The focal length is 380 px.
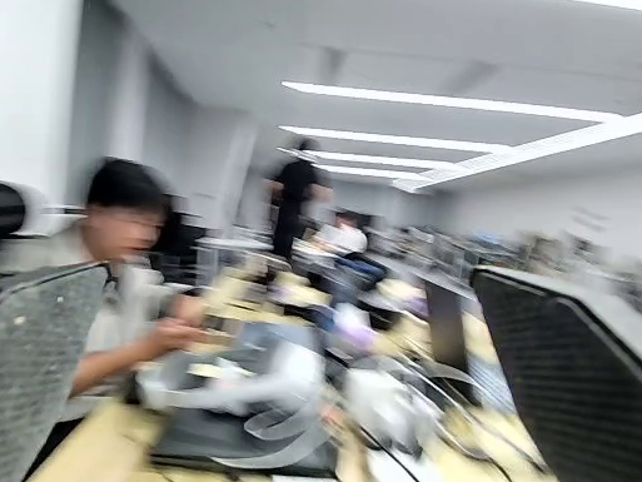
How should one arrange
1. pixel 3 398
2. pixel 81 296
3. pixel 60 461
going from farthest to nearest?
pixel 60 461 > pixel 81 296 > pixel 3 398

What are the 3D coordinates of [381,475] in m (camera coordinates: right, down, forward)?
(0.081, 0.318, 0.504)

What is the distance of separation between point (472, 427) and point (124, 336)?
0.772 m

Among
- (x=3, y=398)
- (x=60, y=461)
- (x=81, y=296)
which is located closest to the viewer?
(x=3, y=398)

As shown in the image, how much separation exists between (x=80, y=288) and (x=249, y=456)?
53.5cm

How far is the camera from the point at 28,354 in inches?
2.08

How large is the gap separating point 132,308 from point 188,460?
19.64 inches

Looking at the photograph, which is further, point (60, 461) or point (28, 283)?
point (60, 461)

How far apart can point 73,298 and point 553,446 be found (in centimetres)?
8.7

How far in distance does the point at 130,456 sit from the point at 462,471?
49.9 cm

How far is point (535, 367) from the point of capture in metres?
0.067

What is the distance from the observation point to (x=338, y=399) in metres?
0.733

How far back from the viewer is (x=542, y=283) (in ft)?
0.223

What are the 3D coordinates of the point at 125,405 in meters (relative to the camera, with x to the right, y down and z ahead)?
(-0.358, 0.301, 0.655)

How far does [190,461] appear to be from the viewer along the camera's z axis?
1.613ft

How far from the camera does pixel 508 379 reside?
0.074 m

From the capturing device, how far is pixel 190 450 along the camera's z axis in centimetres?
51.4

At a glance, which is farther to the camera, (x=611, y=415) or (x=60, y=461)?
(x=60, y=461)

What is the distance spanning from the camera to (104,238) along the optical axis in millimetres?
806

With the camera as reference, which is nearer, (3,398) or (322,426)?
(3,398)

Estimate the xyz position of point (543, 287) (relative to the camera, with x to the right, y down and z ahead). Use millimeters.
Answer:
(37, 8, 67)

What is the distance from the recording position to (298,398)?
589mm

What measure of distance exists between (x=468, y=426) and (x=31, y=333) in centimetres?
80.8
